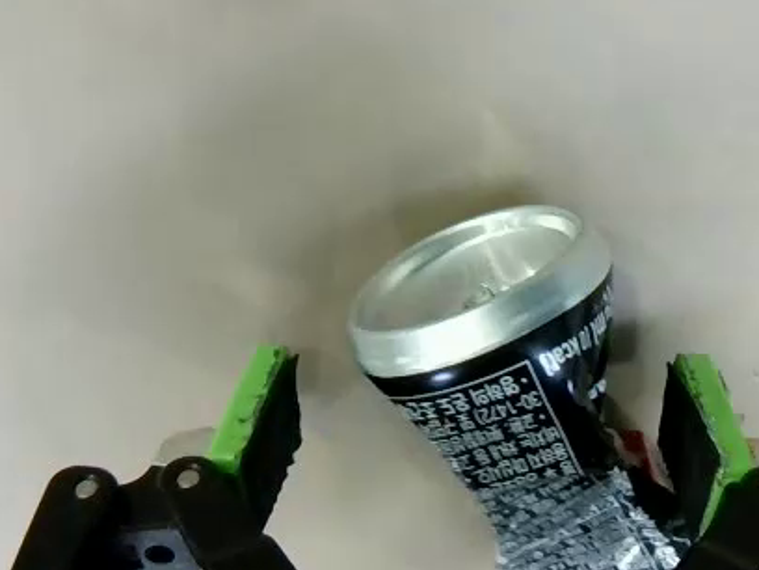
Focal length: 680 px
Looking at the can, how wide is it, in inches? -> About 1.8 inches.
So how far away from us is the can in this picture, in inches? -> About 4.5 inches.
